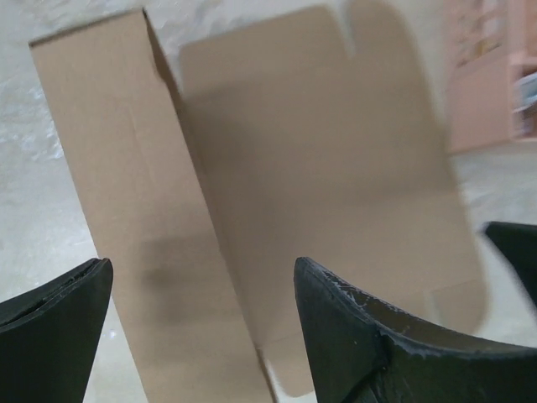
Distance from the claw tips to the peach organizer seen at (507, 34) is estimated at 31.8 centimetres.
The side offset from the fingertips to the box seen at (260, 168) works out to 4.9 centimetres to the right.
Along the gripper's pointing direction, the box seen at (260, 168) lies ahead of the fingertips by 19.1 centimetres.
